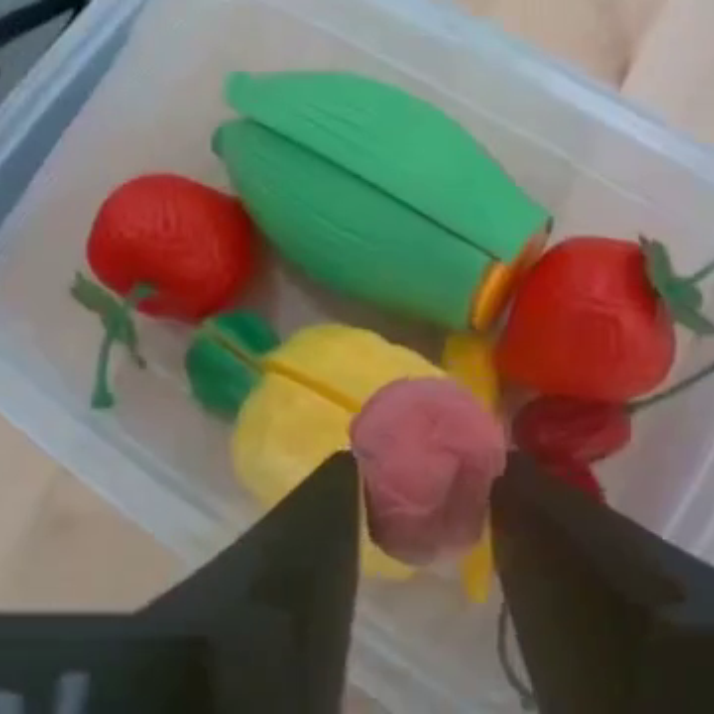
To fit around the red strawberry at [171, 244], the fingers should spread 40 millimetres.
